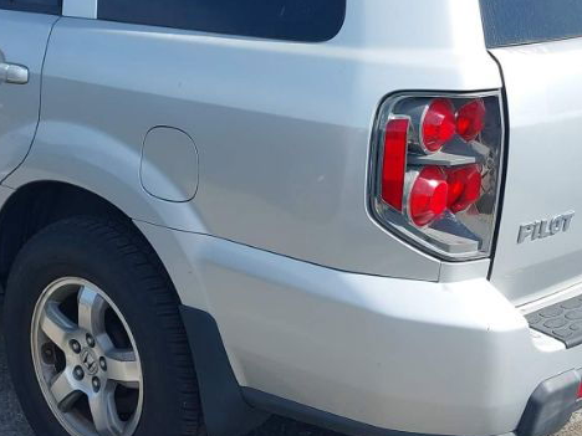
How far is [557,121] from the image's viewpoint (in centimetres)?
245

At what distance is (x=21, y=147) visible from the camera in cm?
301

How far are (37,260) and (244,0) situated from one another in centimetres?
99

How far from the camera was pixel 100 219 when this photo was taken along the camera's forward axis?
9.54 feet

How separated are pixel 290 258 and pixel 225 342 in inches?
12.5

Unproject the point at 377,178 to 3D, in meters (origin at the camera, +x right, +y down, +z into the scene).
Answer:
(0.19, -0.09, 2.33)

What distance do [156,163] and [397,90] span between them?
690mm

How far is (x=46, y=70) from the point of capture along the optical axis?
115 inches

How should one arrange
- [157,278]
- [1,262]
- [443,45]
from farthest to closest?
[1,262]
[157,278]
[443,45]

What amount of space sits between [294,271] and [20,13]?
1266 mm

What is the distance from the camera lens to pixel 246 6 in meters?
2.59

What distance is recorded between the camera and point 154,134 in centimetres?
266

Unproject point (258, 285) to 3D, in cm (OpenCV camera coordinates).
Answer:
(-8, 16, 252)

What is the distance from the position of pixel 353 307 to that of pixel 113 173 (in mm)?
766

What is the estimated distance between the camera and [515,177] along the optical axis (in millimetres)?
2382

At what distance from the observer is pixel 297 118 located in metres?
2.39

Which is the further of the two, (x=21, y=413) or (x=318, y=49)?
(x=21, y=413)

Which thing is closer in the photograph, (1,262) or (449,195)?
(449,195)

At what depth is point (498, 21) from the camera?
2.43 m

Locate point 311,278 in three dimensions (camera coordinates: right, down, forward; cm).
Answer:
(4, 14, 243)

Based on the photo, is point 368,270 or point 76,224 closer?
point 368,270

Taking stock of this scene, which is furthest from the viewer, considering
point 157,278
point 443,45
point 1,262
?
point 1,262

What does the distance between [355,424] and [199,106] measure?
835mm
